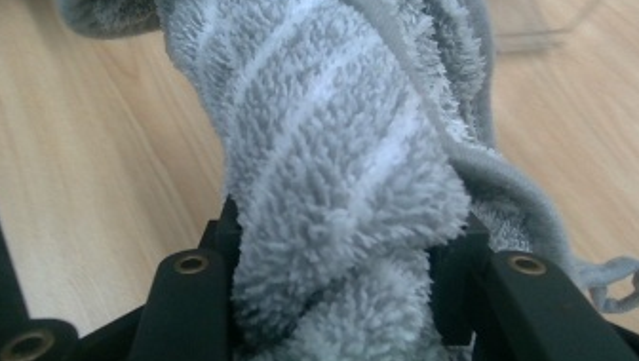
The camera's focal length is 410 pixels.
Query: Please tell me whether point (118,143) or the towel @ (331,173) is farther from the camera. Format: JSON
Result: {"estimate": "point (118,143)"}
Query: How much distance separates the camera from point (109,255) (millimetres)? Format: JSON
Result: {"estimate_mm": 205}
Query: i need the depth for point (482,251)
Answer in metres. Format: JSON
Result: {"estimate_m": 0.077}
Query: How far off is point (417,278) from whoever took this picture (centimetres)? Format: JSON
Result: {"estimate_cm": 7.4}
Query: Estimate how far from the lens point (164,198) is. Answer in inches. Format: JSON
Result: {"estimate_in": 8.6}
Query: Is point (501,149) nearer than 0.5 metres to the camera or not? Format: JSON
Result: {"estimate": true}
